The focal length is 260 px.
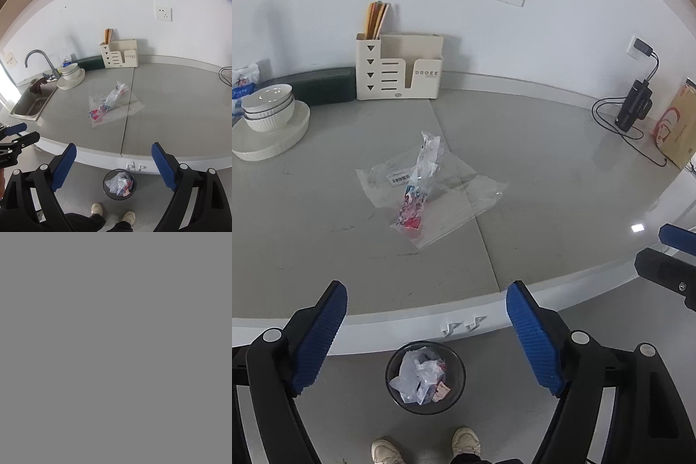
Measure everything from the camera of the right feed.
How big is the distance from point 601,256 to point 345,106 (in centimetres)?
64.0

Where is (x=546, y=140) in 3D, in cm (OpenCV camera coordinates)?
(21.7, -22.8, 60.8)

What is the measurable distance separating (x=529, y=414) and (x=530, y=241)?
957 mm

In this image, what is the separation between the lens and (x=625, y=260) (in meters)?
0.463

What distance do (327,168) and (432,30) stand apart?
443mm

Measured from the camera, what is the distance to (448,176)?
1.484 ft

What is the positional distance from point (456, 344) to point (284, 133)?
3.198ft

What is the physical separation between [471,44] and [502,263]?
1.889 ft

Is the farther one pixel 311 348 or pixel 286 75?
pixel 286 75

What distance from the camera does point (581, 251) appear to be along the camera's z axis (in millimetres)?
428

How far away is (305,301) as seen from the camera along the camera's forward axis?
0.910ft

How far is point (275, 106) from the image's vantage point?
0.353m

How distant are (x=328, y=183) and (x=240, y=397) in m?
1.087

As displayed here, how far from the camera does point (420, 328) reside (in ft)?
1.883

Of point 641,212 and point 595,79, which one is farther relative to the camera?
point 595,79

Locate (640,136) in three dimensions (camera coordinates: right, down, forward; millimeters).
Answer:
(774, -384, 862)

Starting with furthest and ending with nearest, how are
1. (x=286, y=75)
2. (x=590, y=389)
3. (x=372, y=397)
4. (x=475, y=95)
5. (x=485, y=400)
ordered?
1. (x=485, y=400)
2. (x=372, y=397)
3. (x=475, y=95)
4. (x=286, y=75)
5. (x=590, y=389)

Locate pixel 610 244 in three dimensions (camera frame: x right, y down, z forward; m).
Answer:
(0.296, 0.028, 0.459)

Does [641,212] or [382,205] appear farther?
[641,212]

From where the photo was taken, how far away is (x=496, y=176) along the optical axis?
48.2cm

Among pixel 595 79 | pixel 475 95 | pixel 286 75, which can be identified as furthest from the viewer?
pixel 595 79

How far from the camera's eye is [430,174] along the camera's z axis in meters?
0.422

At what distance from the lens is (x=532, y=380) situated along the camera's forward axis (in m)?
1.005
